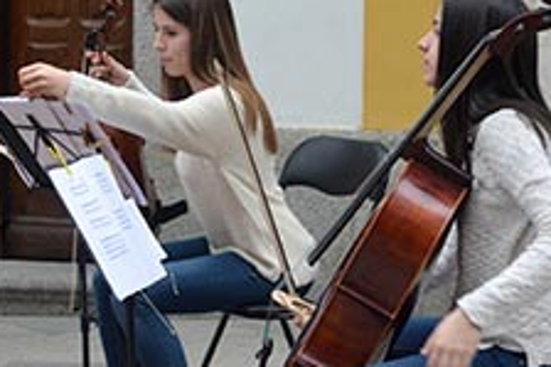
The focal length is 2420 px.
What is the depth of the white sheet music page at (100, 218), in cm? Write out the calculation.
Opposite edges: (74, 162), (148, 287)
Real size ≈ 35.6 cm
Size in pixels = sqrt((148 - 74)^2 + (287 - 162)^2) = 145 px
Depth = focal length * real size / size in pixels = 2420 * 35.6 / 145 = 594.2 cm
